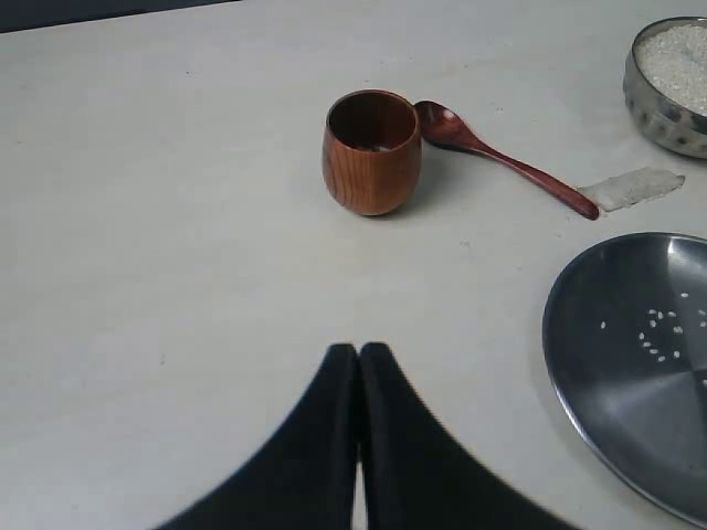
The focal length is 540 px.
Q: What is the depth value of the spot at 625,342?
A: 360 mm
Q: What is the depth value of the spot at 189,361?
A: 359 mm
Q: What is the depth value of the bare table located at 167,277?
A: 395 mm
